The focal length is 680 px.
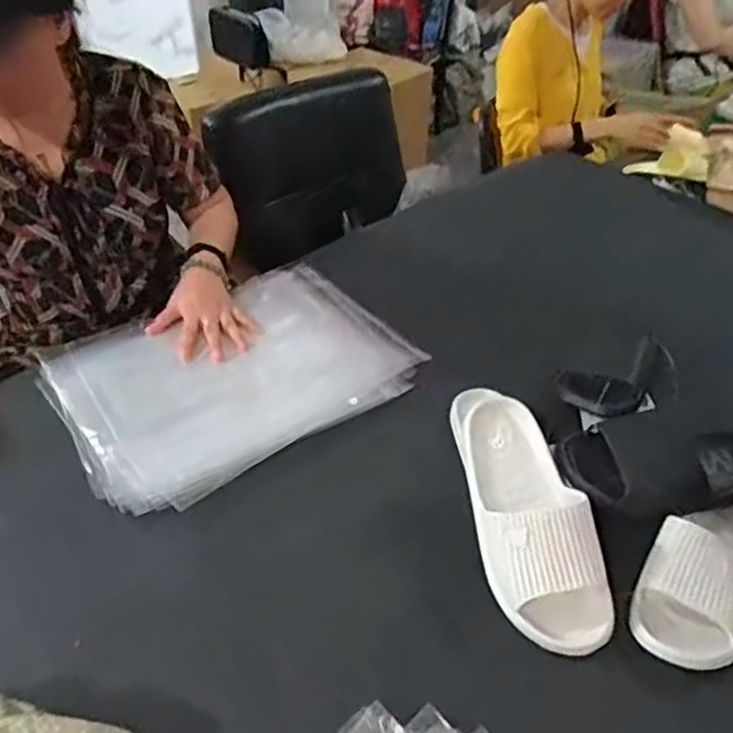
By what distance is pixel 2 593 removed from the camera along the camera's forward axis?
673 mm

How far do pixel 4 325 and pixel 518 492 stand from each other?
0.90 meters

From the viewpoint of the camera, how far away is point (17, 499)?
759 millimetres

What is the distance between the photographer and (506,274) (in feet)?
5.33

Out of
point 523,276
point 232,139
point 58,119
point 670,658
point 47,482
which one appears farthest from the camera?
point 523,276

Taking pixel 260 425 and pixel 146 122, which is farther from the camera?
pixel 146 122

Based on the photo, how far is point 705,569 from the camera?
673 millimetres

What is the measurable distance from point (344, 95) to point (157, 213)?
23.06 inches

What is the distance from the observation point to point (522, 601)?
2.171 ft

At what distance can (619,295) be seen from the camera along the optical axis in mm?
1422

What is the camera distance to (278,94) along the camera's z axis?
1456 millimetres

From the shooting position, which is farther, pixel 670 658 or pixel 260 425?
pixel 260 425

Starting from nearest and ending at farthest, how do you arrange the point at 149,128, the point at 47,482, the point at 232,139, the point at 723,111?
the point at 47,482, the point at 149,128, the point at 232,139, the point at 723,111

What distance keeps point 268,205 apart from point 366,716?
111.1 centimetres

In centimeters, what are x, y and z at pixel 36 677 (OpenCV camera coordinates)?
(-29.9, 28.1, 61.5)

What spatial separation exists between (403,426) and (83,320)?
0.59 m

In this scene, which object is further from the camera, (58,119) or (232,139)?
(232,139)

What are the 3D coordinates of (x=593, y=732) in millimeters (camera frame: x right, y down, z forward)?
(296, 477, 886)

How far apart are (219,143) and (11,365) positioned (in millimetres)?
574

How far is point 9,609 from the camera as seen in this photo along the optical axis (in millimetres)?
660

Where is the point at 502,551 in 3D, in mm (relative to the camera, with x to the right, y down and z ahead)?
(135, 184, 675)

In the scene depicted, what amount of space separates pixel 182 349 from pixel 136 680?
0.45 m

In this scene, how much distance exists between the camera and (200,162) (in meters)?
1.14
